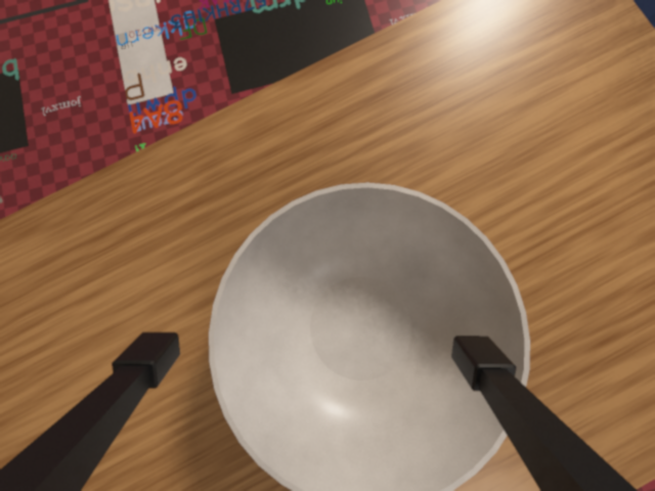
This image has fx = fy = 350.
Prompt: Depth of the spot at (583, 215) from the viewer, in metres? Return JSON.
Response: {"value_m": 0.265}

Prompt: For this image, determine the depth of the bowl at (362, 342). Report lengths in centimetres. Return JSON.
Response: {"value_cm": 25.3}

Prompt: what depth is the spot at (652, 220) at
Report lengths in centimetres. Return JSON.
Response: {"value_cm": 26.3}

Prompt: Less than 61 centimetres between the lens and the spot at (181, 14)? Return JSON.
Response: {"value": true}

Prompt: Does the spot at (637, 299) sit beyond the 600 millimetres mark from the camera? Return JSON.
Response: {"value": false}

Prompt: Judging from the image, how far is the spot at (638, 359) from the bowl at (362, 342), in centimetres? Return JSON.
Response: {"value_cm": 19.9}

